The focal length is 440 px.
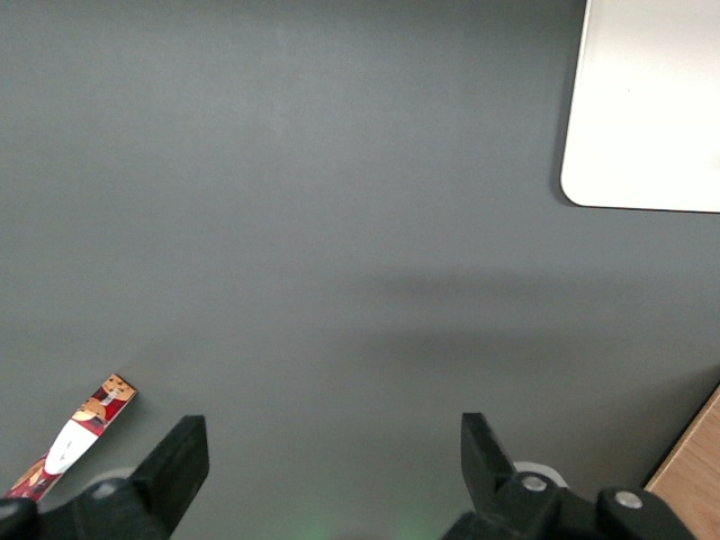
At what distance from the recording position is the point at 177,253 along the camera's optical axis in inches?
22.19

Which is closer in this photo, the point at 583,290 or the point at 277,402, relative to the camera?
the point at 583,290

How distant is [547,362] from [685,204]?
265mm

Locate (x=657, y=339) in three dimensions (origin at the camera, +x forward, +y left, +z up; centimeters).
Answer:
(58.9, -40.0, -8.6)

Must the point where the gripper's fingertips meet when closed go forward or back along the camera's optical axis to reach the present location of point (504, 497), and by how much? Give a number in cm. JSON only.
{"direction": "back", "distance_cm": 6.4}

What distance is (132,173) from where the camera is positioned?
21.23 inches

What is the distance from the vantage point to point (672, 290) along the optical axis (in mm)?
573

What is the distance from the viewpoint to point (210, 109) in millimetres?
520

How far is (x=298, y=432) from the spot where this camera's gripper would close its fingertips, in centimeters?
50.4

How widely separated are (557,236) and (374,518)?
0.493m

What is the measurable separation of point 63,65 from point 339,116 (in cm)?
32.7

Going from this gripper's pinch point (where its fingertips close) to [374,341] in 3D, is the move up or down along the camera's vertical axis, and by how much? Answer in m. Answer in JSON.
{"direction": "down", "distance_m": 0.036}

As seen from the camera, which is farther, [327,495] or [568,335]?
[327,495]

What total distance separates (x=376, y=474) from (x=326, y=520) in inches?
4.45

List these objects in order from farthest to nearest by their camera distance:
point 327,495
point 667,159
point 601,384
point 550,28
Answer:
point 327,495 > point 601,384 > point 667,159 > point 550,28

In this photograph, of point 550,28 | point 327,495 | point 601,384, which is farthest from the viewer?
point 327,495

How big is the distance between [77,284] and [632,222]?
727 millimetres

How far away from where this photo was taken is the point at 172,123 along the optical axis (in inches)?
20.64

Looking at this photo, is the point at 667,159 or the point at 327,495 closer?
the point at 667,159

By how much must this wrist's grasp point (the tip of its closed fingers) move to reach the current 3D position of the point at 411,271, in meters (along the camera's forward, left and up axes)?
(0.405, -0.075, 0.058)

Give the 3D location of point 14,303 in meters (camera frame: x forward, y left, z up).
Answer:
(0.582, 0.468, -0.037)

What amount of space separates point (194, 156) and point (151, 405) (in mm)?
355

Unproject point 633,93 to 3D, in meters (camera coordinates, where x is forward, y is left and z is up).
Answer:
(0.515, -0.322, 0.216)

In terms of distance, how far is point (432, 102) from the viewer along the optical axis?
1.706ft

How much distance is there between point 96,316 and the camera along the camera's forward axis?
586 mm

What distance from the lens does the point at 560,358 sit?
598 millimetres

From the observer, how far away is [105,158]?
0.534m
